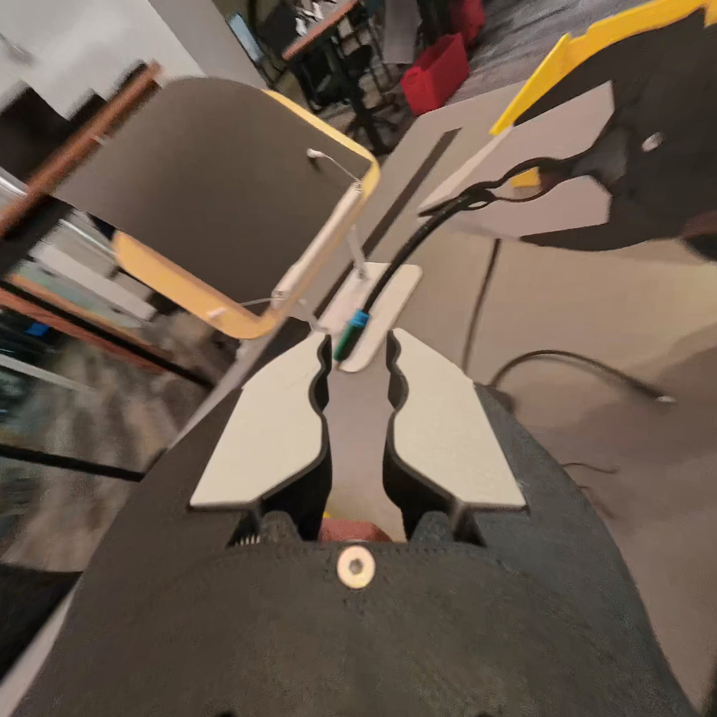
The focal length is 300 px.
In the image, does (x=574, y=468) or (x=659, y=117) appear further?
(x=574, y=468)

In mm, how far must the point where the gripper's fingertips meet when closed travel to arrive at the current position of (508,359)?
291

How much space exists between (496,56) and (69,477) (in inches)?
187.87

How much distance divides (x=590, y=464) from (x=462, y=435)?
0.947ft

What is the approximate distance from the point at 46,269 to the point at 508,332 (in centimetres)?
408.3

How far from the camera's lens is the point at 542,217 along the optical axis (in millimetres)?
168

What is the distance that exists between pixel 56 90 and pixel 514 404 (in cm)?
488.1

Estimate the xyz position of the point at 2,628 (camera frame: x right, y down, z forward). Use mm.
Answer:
(-851, 645, 719)

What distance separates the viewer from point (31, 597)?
722 mm

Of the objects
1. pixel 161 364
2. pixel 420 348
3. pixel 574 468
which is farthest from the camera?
pixel 161 364

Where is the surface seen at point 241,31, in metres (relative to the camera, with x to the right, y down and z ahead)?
(-0.902, -2.529, 2.325)

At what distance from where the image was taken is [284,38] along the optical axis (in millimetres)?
2159

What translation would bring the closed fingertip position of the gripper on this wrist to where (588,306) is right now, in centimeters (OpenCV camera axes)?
(26.8, -5.1, 20.8)

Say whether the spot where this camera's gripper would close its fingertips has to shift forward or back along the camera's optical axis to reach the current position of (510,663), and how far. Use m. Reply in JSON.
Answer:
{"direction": "back", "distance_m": 0.103}

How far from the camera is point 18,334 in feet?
14.454

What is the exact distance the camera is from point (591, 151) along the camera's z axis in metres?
0.160

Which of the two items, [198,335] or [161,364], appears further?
[198,335]

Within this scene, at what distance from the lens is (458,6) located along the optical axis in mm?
2489

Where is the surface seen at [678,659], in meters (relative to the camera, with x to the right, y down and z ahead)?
(0.219, 0.206, 0.206)

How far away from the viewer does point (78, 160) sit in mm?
1179

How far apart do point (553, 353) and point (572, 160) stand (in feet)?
0.789

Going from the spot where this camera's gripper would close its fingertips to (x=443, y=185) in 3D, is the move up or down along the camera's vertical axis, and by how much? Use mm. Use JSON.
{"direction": "up", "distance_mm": 98}

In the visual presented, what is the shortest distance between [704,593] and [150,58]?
17.425 ft

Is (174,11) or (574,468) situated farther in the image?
(174,11)

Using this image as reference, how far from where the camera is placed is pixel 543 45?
1999mm

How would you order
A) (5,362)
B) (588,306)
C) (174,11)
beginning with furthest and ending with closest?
1. (174,11)
2. (5,362)
3. (588,306)

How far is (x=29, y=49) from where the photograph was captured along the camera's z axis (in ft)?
9.146
